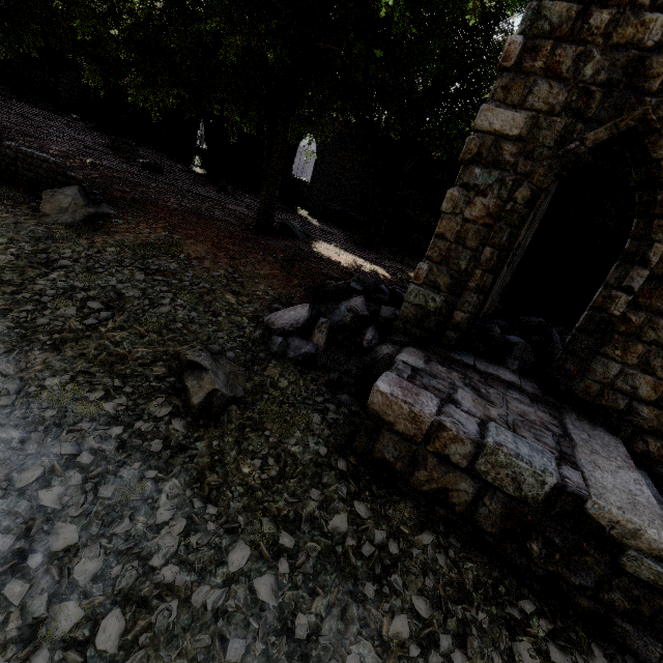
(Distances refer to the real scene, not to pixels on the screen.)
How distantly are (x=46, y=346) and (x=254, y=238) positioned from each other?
6.02 meters

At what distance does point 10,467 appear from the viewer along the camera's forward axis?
357 cm

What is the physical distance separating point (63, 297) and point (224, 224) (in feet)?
17.0

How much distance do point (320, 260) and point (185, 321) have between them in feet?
16.3

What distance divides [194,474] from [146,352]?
2.35 m

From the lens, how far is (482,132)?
5.17 metres

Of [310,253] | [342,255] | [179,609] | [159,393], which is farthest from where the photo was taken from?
[342,255]

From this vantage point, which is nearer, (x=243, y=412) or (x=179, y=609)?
(x=179, y=609)

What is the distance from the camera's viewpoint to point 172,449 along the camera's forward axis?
423 centimetres

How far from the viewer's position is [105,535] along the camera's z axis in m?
3.33

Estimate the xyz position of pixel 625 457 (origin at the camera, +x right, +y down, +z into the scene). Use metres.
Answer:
(4.04, 1.73, 4.56)

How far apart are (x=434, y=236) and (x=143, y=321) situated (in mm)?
5310

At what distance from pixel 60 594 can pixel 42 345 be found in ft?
11.5

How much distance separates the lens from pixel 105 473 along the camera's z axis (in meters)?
3.79

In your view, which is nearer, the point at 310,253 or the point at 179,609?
the point at 179,609

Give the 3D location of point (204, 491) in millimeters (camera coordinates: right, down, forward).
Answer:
(-1503, 1895, 3926)

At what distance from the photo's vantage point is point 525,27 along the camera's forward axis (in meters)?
4.66

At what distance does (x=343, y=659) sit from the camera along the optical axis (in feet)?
10.1

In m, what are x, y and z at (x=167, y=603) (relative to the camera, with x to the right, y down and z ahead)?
(-1.51, 2.50, 3.05)

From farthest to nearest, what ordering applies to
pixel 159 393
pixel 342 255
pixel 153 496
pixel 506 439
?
1. pixel 342 255
2. pixel 159 393
3. pixel 506 439
4. pixel 153 496

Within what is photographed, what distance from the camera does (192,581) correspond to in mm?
3232

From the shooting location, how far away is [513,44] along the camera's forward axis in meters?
4.71

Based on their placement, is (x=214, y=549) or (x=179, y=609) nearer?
(x=179, y=609)
